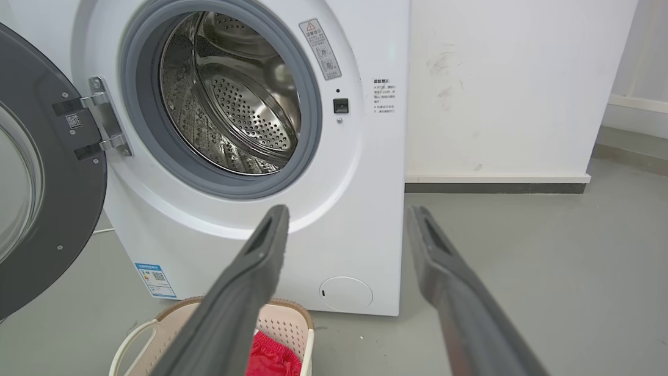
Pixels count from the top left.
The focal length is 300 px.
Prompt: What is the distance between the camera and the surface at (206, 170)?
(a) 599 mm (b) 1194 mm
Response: a

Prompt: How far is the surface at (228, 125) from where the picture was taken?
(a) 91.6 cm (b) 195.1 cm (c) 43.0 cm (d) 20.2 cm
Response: a

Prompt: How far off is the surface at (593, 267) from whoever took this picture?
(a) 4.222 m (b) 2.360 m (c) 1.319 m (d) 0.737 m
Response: d

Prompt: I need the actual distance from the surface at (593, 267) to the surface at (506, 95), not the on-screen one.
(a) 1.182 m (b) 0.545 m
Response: b

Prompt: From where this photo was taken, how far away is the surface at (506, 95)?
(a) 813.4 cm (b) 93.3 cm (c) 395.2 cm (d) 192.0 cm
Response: b

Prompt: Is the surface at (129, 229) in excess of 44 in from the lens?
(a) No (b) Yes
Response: a

